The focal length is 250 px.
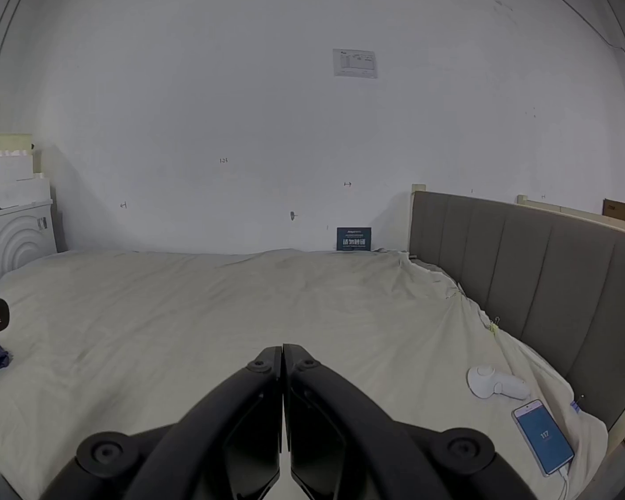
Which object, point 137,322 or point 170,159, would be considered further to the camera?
point 170,159

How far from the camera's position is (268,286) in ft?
2.60

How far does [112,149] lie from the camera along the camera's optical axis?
1036 millimetres

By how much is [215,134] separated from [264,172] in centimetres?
31.4

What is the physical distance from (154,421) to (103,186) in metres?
1.41

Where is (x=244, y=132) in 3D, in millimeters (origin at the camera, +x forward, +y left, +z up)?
(1082, 319, 564)

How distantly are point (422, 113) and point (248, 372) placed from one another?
1393 millimetres

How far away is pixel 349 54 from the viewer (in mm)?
1000

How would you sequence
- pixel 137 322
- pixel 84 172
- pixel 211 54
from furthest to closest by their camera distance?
pixel 84 172 > pixel 211 54 > pixel 137 322

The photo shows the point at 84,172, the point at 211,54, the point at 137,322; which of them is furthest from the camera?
the point at 84,172

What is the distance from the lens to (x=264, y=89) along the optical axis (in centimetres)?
103.2

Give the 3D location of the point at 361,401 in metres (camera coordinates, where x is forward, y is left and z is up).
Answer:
(0.066, -0.015, -0.045)

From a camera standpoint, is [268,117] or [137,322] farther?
[268,117]

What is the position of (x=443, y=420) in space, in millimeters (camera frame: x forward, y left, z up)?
(303, -210, -265)

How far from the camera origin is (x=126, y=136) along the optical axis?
3.369 ft

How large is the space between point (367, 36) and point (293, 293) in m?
1.29

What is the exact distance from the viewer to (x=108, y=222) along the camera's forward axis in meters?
1.14

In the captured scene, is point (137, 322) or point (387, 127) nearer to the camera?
point (137, 322)

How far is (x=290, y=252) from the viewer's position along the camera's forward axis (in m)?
1.15

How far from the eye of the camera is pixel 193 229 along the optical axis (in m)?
1.19

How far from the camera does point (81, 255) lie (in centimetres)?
95.3

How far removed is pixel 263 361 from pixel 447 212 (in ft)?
2.89

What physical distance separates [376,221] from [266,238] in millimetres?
555
